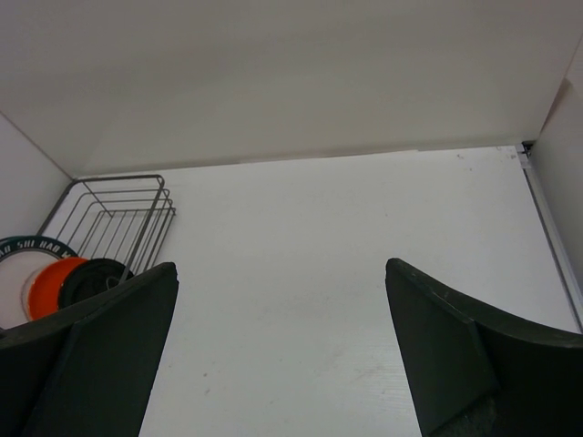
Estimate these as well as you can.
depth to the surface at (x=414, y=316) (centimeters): 11.4
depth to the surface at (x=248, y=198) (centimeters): 80.5
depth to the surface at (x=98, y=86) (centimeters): 74.7
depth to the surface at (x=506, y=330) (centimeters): 7.3
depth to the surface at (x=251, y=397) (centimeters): 55.4
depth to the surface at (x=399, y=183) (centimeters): 73.7
